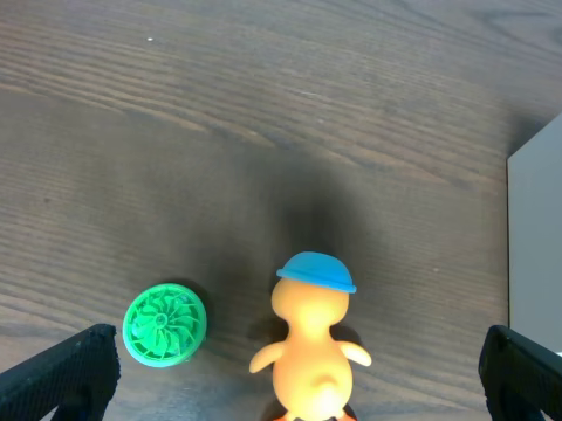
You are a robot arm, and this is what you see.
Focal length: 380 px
Prompt: The duck won't move. To reach it, does the blue cap near column 313, row 268 go up or down in the image?
Response: Down

Prompt: Quick one: left or right to back the gripper off from the blue cap near column 313, row 268?
Response: Left

Prompt: Along the horizontal axis, is the duck right of the end effector? True or false?
Response: True

Prompt: Determine whether a 5 inches forward translation of the gripper leaves the fingertips short of the point level with the duck. True or false?
Response: False

Prompt: Does a forward move of 10 inches take the gripper's fingertips past the blue cap near column 313, row 268? True or false?
Response: True

